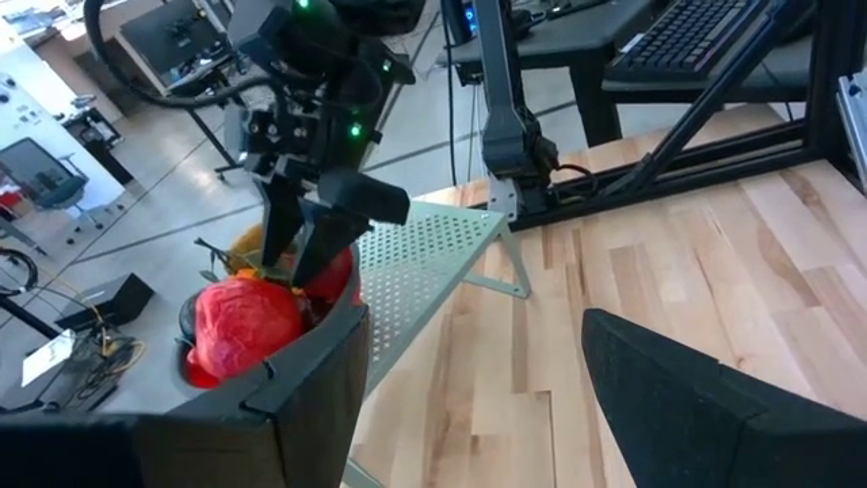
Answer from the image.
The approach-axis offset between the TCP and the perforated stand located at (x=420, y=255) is 0.377 metres.
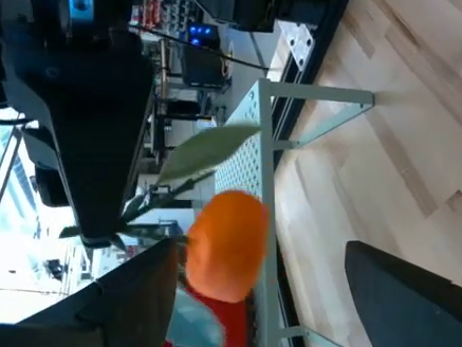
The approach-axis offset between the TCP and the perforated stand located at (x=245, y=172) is 0.260 metres.
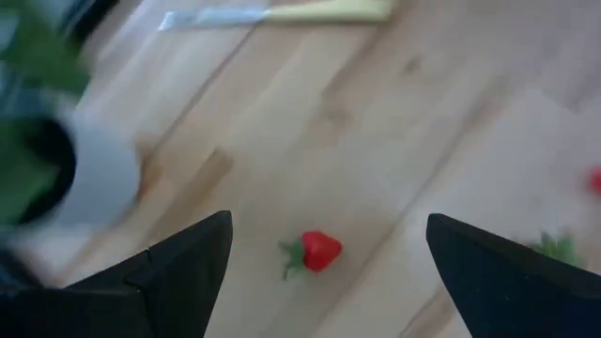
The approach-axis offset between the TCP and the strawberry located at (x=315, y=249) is 0.099 metres.
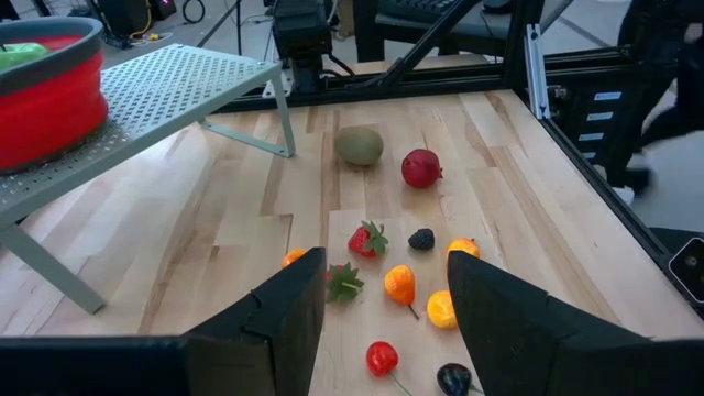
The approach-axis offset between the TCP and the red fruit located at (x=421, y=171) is 0.314 metres.
